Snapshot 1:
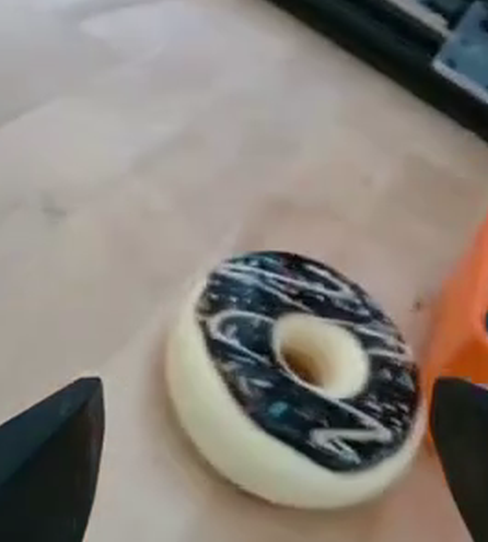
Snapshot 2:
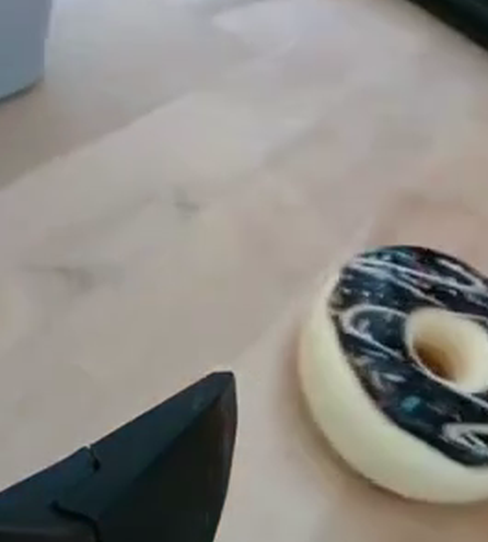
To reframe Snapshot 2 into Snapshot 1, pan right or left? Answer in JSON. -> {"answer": "right"}
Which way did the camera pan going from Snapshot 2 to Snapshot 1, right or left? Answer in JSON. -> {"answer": "right"}
